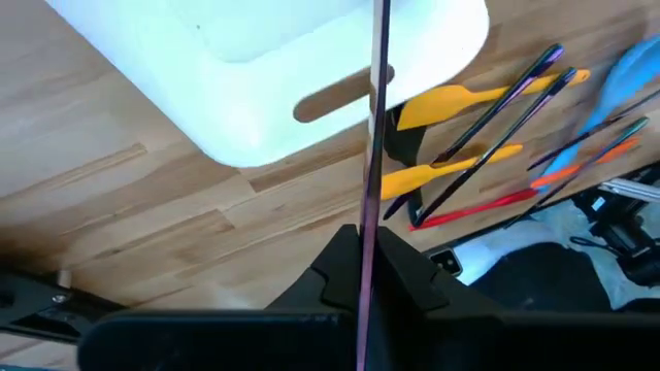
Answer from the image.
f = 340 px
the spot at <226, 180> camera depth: 29 centimetres
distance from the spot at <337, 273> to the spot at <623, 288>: 97 centimetres
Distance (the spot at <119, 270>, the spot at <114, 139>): 19 centimetres
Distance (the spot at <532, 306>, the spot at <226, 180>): 80 centimetres
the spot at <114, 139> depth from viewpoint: 23 centimetres
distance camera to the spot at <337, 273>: 7 centimetres
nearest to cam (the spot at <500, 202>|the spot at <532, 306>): the spot at <500, 202>
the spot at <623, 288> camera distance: 75 centimetres
